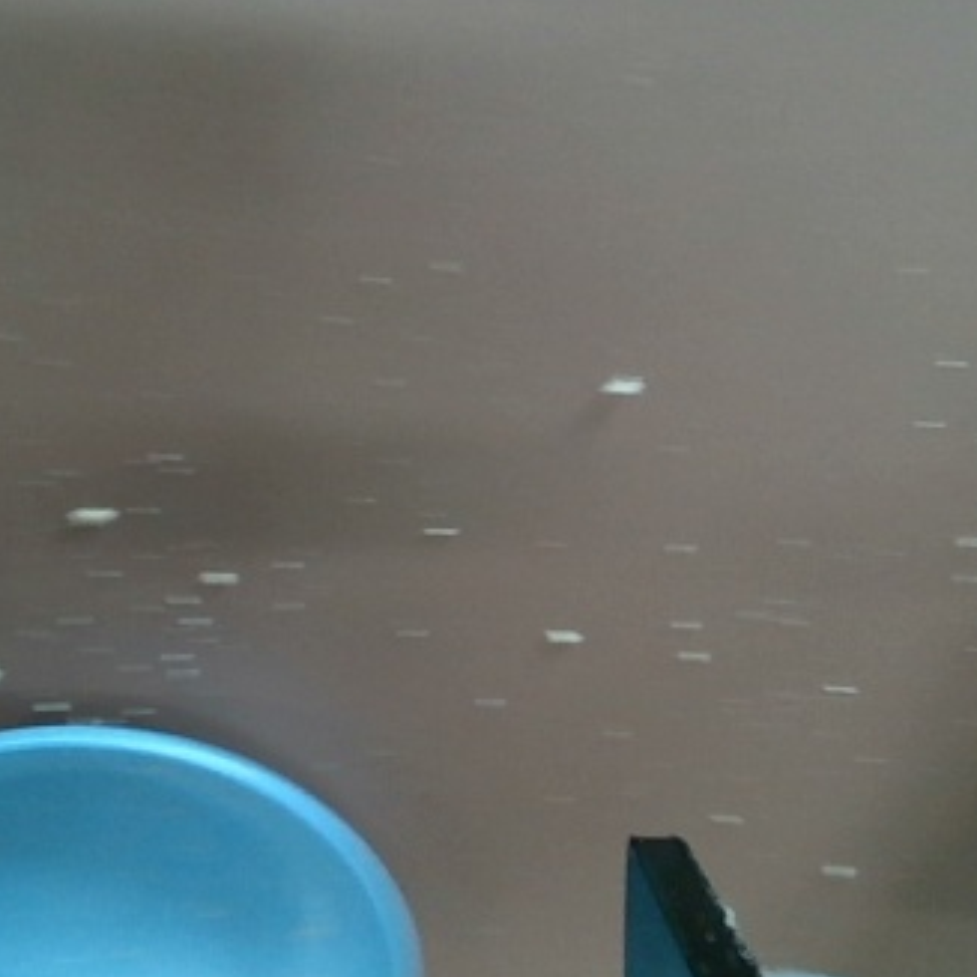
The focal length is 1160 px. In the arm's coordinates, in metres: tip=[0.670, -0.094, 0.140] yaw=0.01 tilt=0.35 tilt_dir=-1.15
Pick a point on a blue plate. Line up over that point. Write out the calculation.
Blue plate: at (183, 951)
Where the gripper would land: (238, 445)
Offset right in the image ≈ -0.028 m
Offset up in the image ≈ -0.161 m
Image right, in the arm's axes = (cos(yaw), sin(yaw)) = (cos(0.01), sin(0.01)) = (1.000, 0.010)
Image up, in the arm's axes = (-sin(yaw), cos(yaw)) = (-0.010, 1.000)
Move = offset right * image right + offset up * image up = -0.028 * (1.000, 0.010) + (-0.161) * (-0.010, 1.000) = (-0.026, -0.161) m
Target = tip + move = (0.670, -0.094) + (-0.026, -0.161) = (0.644, -0.255) m
Length of the move = sqrt((-0.026)^2 + (-0.161)^2) = 0.163 m
Lined up already (within 0.02 m)? 0.163 >= 0.02, so no
